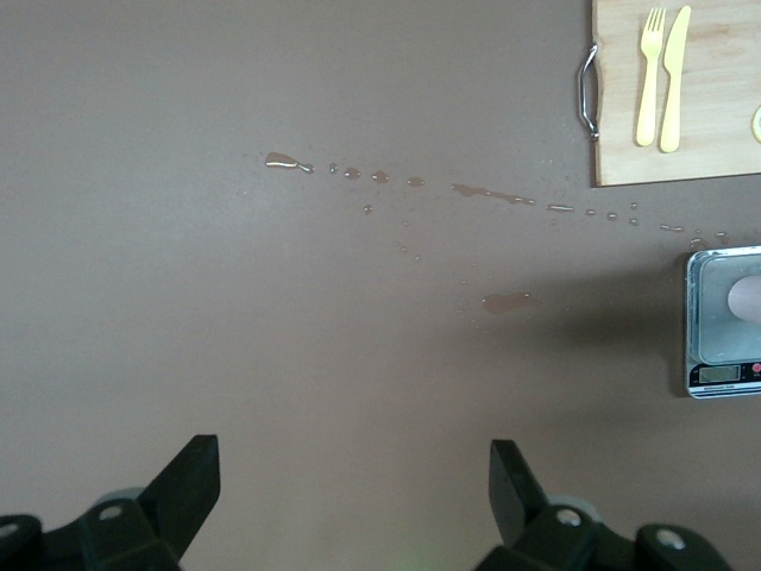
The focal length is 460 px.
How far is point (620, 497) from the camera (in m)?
0.670
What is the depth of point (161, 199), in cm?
60.7
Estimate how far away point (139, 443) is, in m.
0.656
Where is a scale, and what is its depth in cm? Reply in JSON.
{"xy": [722, 326], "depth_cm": 59.4}
